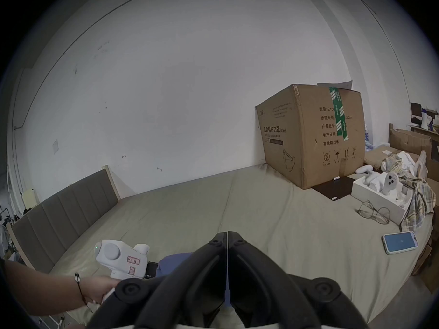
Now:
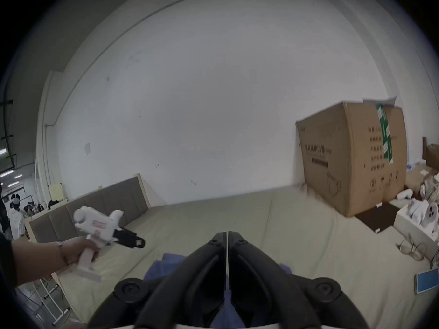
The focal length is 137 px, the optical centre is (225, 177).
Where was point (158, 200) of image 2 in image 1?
[127, 191]
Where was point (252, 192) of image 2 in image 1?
[216, 174]
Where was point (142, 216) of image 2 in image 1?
[113, 209]
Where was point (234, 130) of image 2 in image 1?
[196, 116]
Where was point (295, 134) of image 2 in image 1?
[254, 118]
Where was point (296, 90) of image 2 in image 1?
[256, 77]
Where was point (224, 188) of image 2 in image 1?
[189, 172]
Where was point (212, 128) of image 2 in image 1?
[175, 116]
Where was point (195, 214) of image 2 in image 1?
[162, 199]
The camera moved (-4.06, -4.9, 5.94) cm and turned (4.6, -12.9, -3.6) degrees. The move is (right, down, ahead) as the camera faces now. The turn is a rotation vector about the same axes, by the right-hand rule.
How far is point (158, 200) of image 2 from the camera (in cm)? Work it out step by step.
Same point in image 1: (127, 191)
Lens distortion: too large to triangulate
Estimated depth: about 127.5 cm
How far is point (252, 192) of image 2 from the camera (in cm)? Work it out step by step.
Same point in image 1: (216, 174)
Lens distortion: small
Without the rotation = (216, 174) rotated by (-4.6, 12.9, 3.6) degrees = (247, 185)
Parallax in y = 185 - 192 = -7 px, too small to triangulate
Estimated depth: about 106.2 cm
